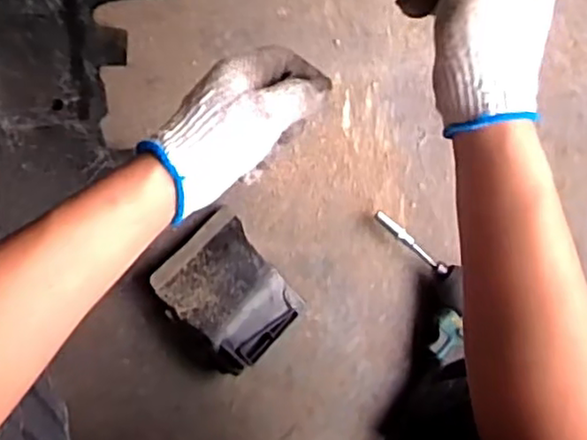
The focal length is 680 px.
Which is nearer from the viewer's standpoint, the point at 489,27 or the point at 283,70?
the point at 489,27

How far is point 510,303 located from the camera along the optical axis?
394mm

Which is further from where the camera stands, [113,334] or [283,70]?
[113,334]

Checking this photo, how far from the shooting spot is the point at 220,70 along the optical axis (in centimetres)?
43.1

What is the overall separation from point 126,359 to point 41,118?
0.869ft

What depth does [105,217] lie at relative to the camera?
1.254 feet

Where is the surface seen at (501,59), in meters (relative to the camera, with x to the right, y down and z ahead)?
(0.111, -0.086, 0.366)

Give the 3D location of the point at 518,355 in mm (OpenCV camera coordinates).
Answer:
(129, 78, 393)

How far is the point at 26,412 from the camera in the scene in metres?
0.433

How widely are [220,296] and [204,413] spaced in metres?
0.138

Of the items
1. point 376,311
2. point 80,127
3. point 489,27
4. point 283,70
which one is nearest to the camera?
point 489,27

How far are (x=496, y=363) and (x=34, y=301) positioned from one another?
0.876 ft

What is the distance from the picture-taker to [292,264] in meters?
0.754

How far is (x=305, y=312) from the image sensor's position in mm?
758

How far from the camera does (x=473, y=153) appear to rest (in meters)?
0.391

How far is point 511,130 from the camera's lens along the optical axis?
1.228 ft

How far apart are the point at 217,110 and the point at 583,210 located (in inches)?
21.89

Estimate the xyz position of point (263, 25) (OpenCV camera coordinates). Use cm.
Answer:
(-3.3, -21.0, 72.9)

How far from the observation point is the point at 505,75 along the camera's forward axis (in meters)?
0.370

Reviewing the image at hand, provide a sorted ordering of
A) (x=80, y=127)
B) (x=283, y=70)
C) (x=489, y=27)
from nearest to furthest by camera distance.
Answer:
(x=489, y=27), (x=283, y=70), (x=80, y=127)

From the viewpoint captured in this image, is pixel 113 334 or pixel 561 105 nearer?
pixel 113 334

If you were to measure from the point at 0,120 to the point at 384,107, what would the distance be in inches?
16.02

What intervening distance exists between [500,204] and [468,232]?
3.2 cm
